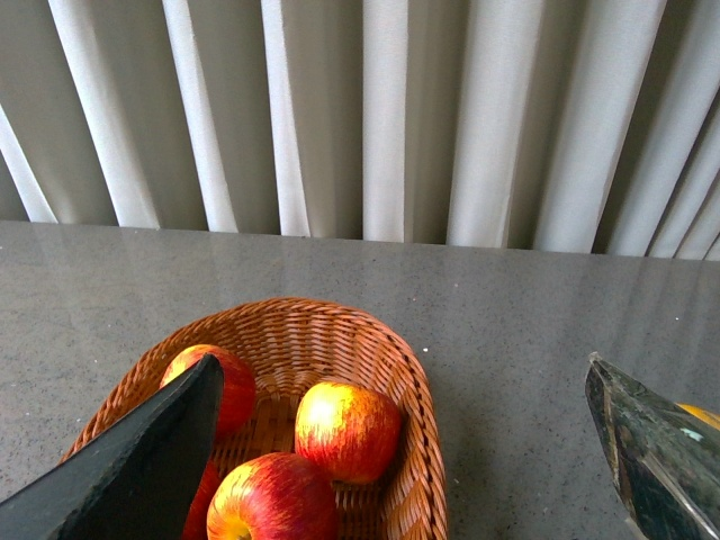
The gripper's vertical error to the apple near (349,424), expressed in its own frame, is 6.3 inches down.
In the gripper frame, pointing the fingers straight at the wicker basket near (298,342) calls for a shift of 2.6 inches to the left and 7.9 inches down.
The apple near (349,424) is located 8.0 inches from the end effector's fingertips.
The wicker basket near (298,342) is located 13.3 inches from the end effector's fingertips.
